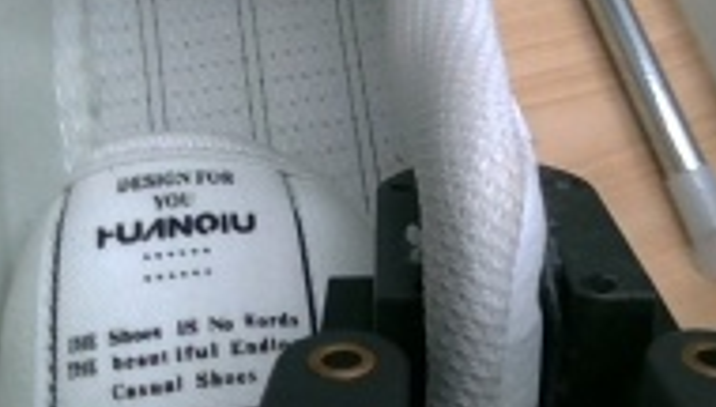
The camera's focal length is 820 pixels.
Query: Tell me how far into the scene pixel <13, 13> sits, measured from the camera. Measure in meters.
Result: It's about 0.152 m away.
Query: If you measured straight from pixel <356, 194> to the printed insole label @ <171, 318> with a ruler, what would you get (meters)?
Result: Roughly 0.048 m.
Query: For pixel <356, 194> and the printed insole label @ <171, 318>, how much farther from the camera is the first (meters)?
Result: by 0.035 m
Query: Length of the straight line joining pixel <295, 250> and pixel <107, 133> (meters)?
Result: They're about 0.051 m apart.
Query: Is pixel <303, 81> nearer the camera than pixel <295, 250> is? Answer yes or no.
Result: No.
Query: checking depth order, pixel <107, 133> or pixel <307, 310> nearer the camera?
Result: Pixel <307, 310> is in front.
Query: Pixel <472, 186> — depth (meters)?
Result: Approximately 0.083 m.
